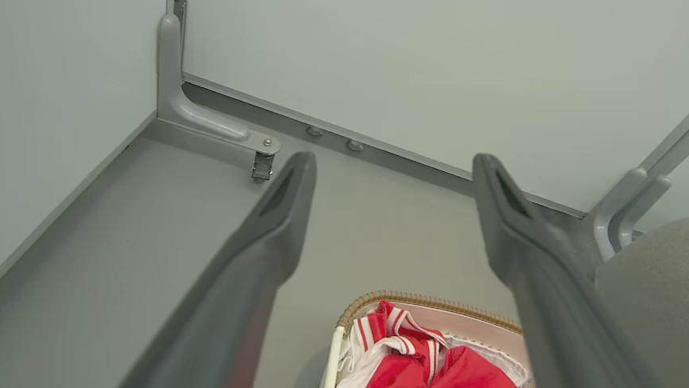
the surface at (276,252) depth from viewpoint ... 0.09 m
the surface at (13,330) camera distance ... 0.50 m
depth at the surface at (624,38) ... 0.62 m
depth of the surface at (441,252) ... 0.79 m
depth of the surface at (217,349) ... 0.07 m
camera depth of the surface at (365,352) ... 0.46 m
